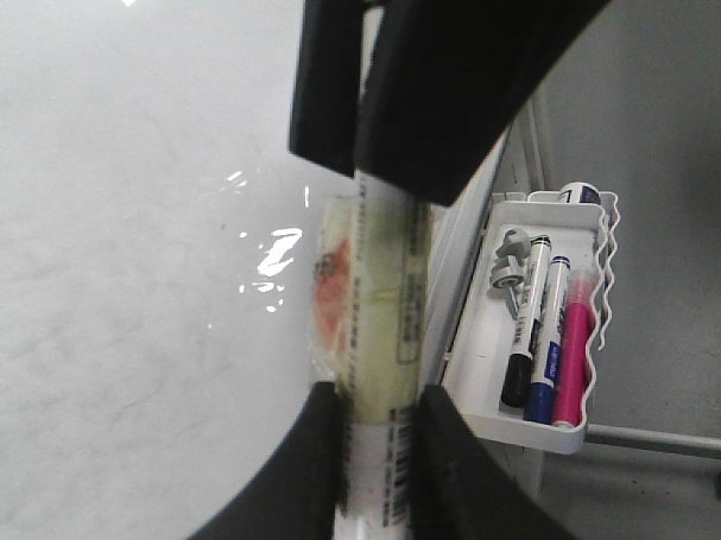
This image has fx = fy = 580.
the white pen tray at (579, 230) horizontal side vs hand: Right
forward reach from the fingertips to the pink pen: 25.5 cm
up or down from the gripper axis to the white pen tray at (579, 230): Down
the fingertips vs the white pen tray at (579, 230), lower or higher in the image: Lower
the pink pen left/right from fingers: Right by 13.6 cm
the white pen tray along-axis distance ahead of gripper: 35.3 cm
